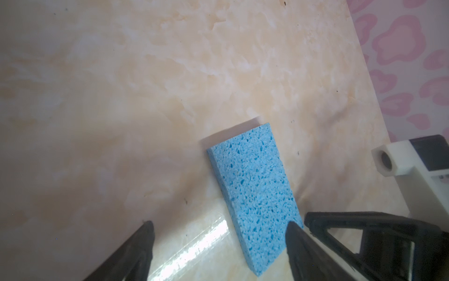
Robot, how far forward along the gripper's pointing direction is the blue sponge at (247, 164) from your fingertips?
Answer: About 6.7cm
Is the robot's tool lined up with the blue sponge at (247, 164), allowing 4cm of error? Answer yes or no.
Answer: Yes
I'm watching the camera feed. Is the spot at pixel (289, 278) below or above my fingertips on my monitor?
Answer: Below
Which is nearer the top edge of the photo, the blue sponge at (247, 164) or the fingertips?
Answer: The blue sponge at (247, 164)
